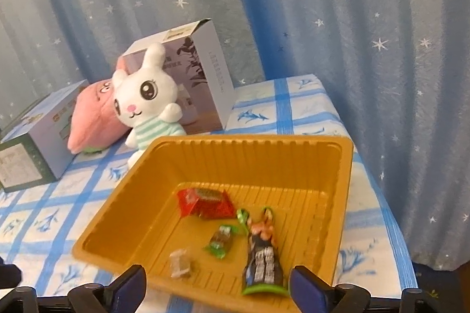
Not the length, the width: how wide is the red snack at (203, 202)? 3.6 cm
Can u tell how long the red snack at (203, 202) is 6.4 cm
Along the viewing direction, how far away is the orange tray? 36.5 cm
